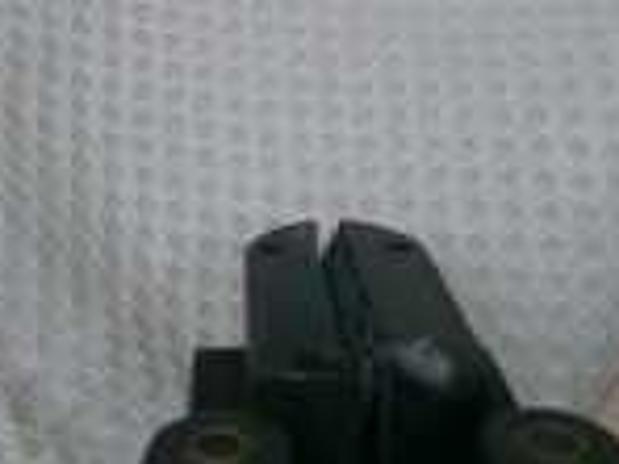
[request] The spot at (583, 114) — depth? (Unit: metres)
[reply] 0.112m
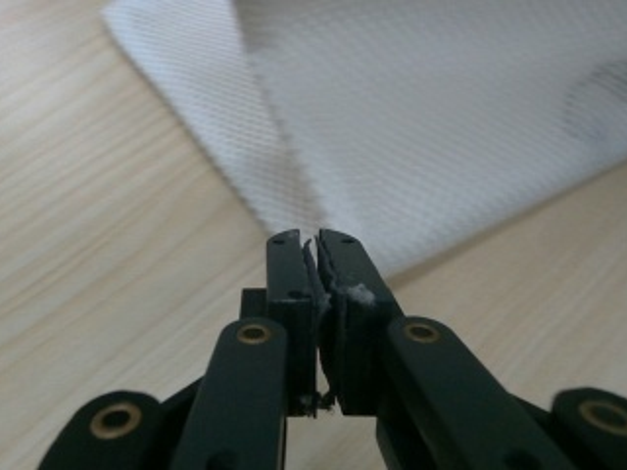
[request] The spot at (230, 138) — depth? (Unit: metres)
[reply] 0.185m
